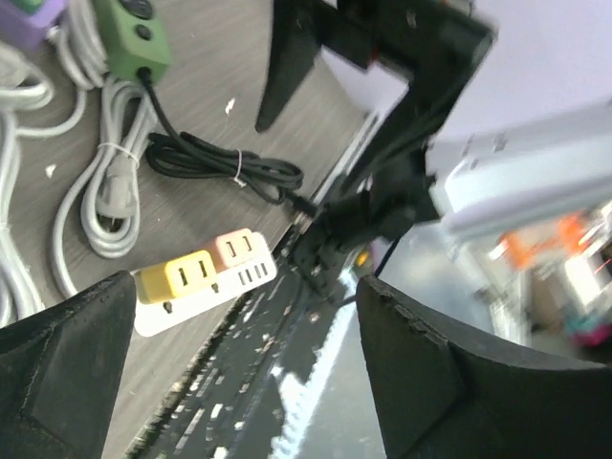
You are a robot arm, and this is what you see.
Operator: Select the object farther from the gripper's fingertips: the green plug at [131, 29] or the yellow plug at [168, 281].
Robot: The green plug.
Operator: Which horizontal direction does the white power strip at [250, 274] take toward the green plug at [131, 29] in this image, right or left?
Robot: Left.
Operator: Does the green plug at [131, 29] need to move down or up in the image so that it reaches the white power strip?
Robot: Down.
